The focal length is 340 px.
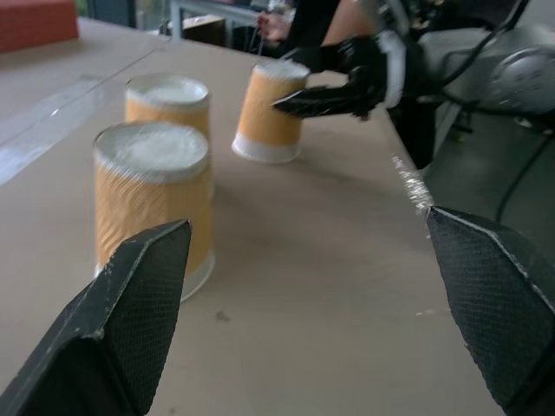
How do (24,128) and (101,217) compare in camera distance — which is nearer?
(101,217)

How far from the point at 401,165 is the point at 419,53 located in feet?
0.423

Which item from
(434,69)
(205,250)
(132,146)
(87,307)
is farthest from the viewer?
(434,69)

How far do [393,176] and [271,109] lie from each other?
5.77 inches

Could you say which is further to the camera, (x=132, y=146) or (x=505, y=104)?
(x=505, y=104)

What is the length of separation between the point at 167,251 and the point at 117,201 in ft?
0.305

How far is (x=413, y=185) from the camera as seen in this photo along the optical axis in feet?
1.148

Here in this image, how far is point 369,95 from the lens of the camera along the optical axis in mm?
290

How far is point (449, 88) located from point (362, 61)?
8.8 cm

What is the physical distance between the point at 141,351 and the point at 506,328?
7.2cm

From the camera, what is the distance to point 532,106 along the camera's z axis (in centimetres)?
28.9

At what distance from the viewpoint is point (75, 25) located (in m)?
0.533

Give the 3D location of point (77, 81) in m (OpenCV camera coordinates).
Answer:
(-0.243, -0.156, 0.411)

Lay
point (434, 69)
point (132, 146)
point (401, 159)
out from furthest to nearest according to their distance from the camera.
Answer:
1. point (401, 159)
2. point (434, 69)
3. point (132, 146)

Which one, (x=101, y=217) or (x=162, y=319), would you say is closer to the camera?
(x=162, y=319)

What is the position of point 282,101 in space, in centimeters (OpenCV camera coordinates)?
(0.4, -9.3, 29.7)

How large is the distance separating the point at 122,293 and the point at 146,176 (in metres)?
0.102

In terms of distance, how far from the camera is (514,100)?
0.291 metres

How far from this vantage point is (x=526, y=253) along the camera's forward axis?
0.218 feet

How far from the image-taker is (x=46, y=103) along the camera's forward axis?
0.352 meters

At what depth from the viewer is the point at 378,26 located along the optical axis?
29.2cm

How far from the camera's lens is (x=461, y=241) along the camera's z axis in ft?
0.272

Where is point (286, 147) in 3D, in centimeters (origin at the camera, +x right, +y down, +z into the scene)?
(0.8, -6.0, 33.5)
